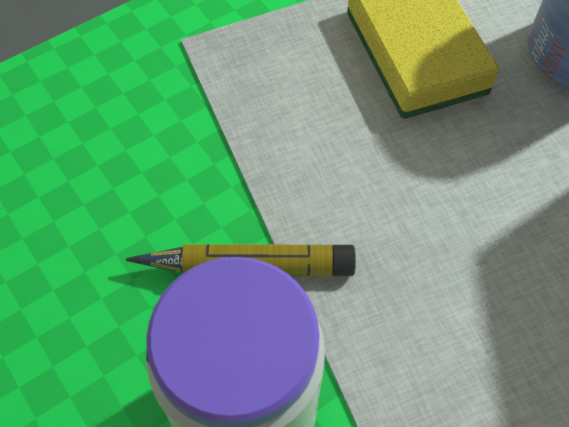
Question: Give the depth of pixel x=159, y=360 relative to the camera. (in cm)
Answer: 28.0 cm

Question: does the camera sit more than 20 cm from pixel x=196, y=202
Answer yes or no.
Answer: yes

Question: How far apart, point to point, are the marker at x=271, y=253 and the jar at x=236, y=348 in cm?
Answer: 12.7 cm

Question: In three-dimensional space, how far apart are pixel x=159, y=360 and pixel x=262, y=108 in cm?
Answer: 22.9 cm

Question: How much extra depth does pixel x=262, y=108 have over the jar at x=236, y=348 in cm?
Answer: 19.0 cm

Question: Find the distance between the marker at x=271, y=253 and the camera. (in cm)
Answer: 40.5 cm

